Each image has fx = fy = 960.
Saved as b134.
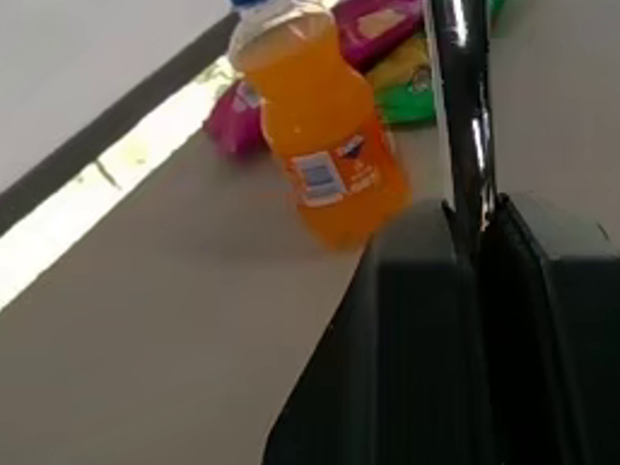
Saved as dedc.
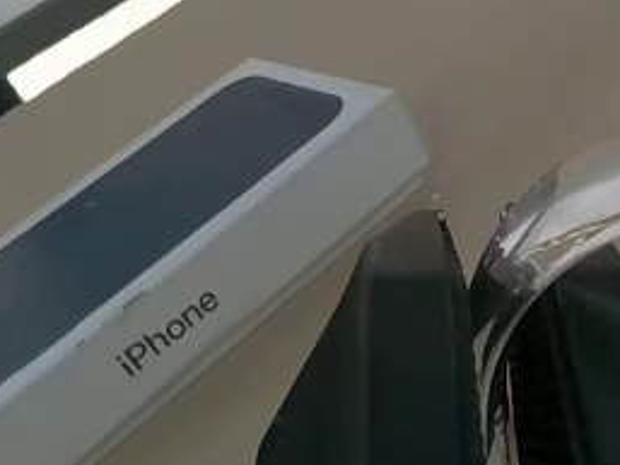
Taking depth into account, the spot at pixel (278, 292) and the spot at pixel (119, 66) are 0.28 metres apart.
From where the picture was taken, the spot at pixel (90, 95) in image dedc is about 0.50 metres away.
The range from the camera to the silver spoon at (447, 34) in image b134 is 0.10 metres.
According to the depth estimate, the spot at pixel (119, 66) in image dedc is 0.51 metres from the camera.
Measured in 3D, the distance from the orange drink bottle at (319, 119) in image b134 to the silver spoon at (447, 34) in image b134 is 0.41 metres.
